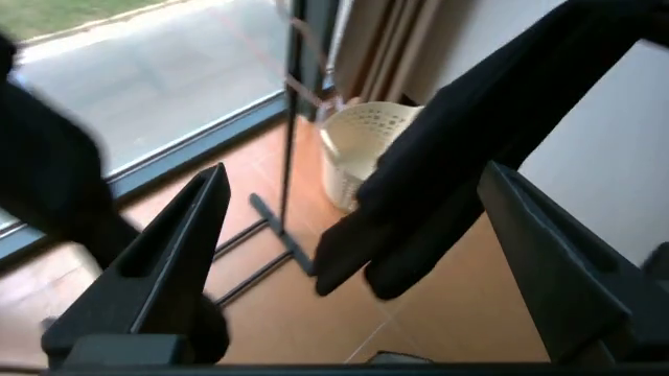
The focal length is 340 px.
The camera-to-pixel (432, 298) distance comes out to 1.25m.
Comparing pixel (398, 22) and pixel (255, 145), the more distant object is pixel (255, 145).
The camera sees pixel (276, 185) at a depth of 1.41m.
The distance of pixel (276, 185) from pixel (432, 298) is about 0.75m.
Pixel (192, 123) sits 1.47m from the camera.
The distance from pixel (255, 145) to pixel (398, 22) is 0.77m.
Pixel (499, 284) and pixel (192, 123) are 1.43m apart.
